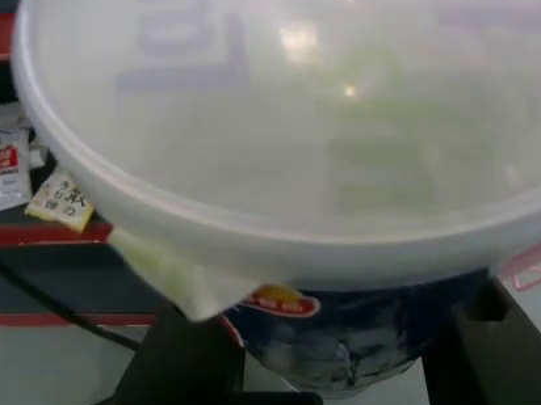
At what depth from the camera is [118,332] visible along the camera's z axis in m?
1.187

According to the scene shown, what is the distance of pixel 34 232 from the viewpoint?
81.0cm

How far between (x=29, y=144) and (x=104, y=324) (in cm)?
54.1

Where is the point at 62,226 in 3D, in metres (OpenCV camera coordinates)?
(-0.372, 0.043, 0.788)

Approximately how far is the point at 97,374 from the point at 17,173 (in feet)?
1.967

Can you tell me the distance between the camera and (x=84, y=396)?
112.6cm

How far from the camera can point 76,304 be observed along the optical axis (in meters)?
1.152

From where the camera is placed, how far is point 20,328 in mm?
1226

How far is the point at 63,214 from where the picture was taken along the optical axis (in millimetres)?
773

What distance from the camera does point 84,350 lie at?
1175 millimetres

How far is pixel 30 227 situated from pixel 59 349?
537 millimetres

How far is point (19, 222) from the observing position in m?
0.810

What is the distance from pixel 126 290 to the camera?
1.152 meters

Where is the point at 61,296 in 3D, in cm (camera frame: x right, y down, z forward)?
(-55.6, 25.3, 116.8)

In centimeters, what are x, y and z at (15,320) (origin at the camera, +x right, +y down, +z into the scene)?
(-68.4, 31.8, 118.1)
